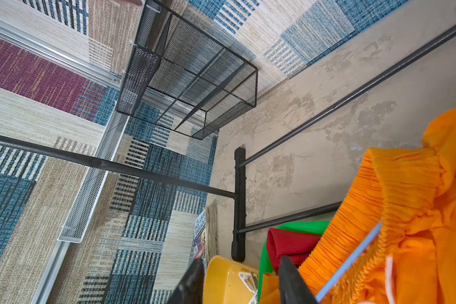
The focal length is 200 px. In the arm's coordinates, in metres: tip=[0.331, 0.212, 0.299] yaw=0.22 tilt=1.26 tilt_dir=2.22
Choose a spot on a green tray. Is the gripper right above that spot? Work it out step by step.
Green tray: pixel (314, 228)
Where the gripper would land: (383, 284)
Error right in the image ≈ -0.092 m
Error up in the image ≈ 0.073 m
Image right, in the arm's axes = (cos(yaw), sin(yaw)) = (cos(0.22), sin(0.22)) = (0.976, 0.218)
Image up, in the arm's axes = (-sin(yaw), cos(yaw)) = (-0.218, 0.976)
Move = error right * image right + error up * image up = -0.092 * (0.976, 0.218) + 0.073 * (-0.218, 0.976) = (-0.106, 0.051) m
Target = tip + move = (0.331, 0.212) + (-0.106, 0.051) = (0.225, 0.263) m
Distance to move = sqrt((-0.106)^2 + 0.051^2) = 0.118 m
Lined up (within 0.02 m)? 0.118 >= 0.02, so no
